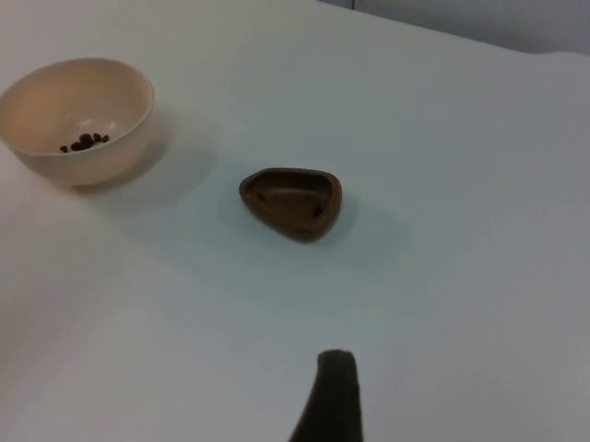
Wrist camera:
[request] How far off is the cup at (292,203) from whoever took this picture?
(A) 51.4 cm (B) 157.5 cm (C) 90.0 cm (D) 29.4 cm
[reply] A
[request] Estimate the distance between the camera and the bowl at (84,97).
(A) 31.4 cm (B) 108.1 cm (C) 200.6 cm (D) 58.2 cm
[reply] D
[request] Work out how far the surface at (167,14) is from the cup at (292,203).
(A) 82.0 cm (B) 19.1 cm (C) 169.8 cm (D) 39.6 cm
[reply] D
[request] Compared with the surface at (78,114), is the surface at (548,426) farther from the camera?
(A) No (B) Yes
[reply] A
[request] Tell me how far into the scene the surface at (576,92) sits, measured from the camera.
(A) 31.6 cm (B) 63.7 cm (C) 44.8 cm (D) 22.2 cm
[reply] B
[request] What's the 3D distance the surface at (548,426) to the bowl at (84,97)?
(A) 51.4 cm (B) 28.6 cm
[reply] A
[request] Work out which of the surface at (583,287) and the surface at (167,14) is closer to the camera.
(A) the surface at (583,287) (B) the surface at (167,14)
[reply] A
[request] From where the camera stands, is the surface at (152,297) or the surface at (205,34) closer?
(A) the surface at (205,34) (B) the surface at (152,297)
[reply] B
